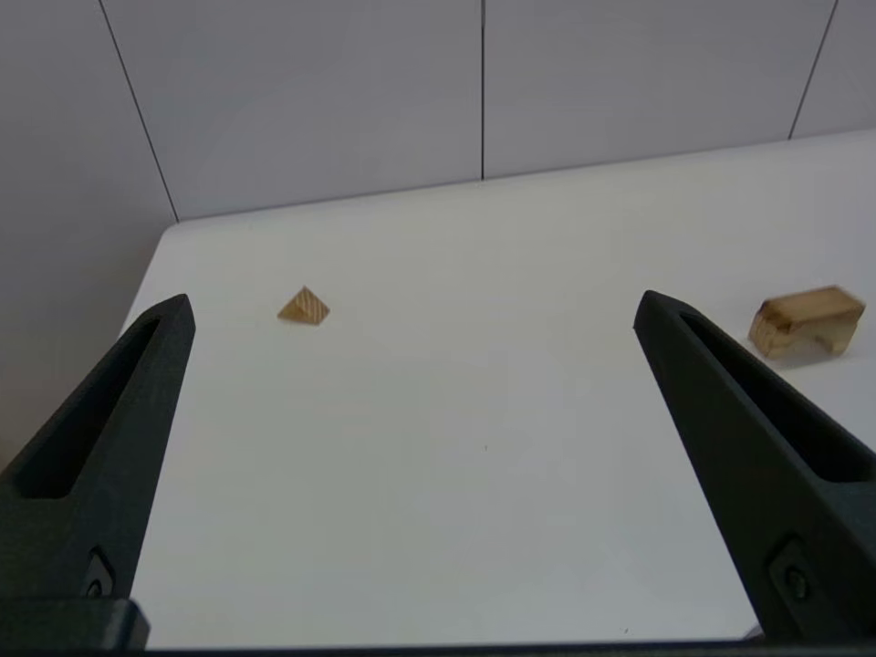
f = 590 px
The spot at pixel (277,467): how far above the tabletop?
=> 0mm
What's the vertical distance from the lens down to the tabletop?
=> 340mm
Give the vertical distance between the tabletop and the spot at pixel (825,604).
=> 263mm
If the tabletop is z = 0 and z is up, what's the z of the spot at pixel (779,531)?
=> 263mm
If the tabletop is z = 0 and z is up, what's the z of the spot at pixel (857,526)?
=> 274mm
